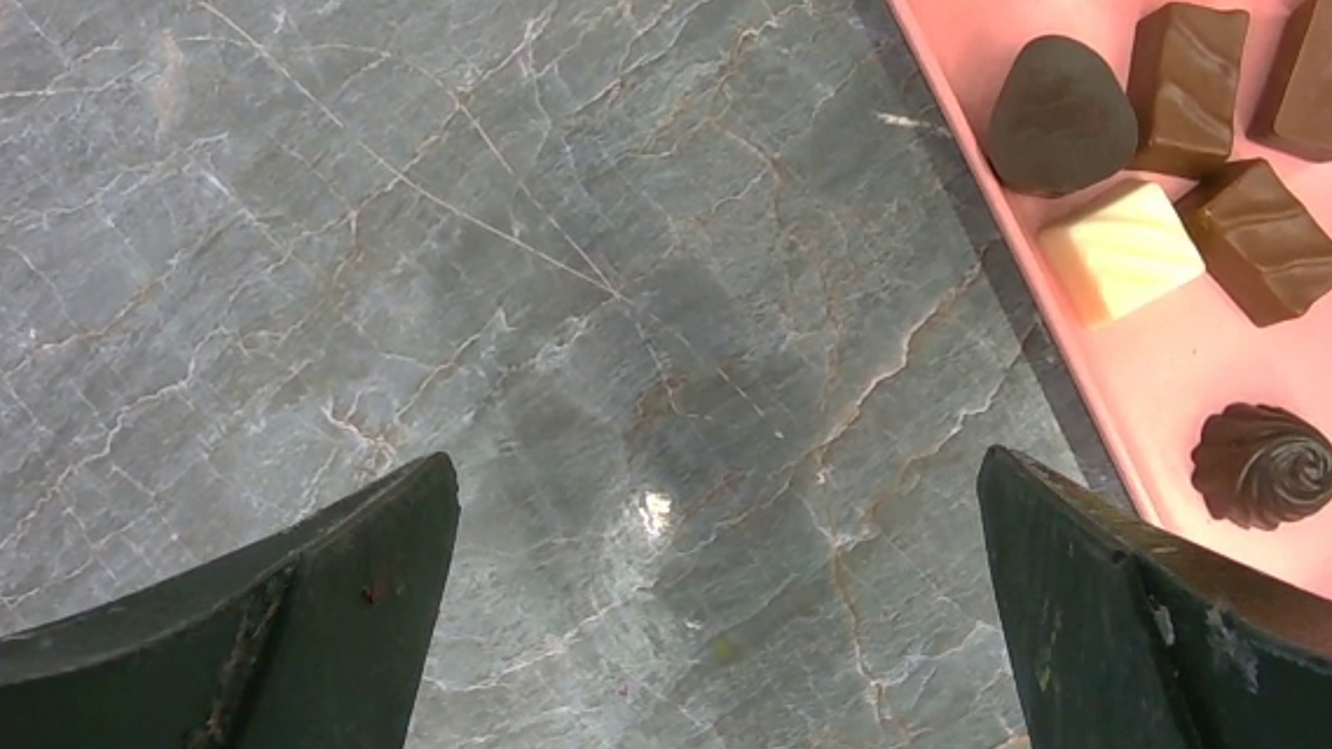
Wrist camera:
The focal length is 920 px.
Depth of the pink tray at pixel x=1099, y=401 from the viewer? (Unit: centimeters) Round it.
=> 20 cm.
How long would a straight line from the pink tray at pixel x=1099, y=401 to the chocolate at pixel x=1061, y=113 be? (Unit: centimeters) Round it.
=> 6 cm.
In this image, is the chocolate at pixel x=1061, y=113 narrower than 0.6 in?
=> No.
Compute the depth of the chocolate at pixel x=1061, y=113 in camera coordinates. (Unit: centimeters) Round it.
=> 20 cm.
